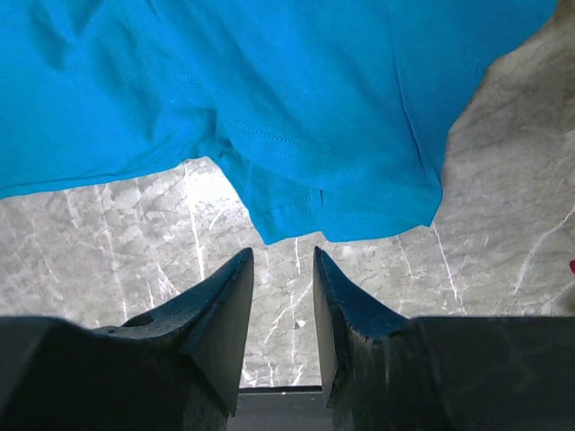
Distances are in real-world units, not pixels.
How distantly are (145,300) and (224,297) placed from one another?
0.243 m

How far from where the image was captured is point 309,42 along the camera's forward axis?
0.179 meters

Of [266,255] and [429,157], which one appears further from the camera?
[266,255]

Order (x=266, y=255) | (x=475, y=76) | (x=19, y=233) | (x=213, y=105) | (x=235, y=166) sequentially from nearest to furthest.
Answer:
(x=475, y=76)
(x=213, y=105)
(x=235, y=166)
(x=266, y=255)
(x=19, y=233)

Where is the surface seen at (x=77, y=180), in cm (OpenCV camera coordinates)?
(-15.7, -2.4, 25.3)

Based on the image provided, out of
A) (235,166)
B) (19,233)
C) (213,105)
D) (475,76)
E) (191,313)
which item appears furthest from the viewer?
(19,233)

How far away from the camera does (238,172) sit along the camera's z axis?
0.730 ft

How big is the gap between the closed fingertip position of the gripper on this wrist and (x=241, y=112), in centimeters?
9.6

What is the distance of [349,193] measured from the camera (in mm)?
192

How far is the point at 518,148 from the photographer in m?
0.181

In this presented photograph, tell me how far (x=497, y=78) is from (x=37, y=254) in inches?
14.55

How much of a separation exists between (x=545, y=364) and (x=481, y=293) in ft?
0.727

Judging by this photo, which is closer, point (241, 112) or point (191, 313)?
point (191, 313)

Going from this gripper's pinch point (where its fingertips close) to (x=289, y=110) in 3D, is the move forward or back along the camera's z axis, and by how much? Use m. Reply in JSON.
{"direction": "forward", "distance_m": 0.048}

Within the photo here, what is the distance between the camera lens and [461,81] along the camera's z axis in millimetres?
171

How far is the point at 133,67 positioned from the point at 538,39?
0.690ft

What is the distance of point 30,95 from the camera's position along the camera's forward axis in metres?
0.229

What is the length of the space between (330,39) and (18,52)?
193mm

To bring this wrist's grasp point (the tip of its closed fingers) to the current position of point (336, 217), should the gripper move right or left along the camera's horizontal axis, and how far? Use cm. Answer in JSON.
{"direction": "right", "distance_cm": 3.0}

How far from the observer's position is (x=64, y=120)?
232mm

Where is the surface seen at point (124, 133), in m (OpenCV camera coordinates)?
(-0.110, -0.052, 0.227)

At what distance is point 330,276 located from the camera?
4.33 inches

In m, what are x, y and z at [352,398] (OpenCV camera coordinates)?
(0.010, 0.033, 0.064)

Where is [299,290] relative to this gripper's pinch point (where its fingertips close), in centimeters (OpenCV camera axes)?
(0.9, 3.8, 11.0)

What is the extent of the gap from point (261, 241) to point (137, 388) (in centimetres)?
19.4

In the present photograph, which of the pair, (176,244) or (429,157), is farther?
(176,244)

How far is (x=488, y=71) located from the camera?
0.168 metres
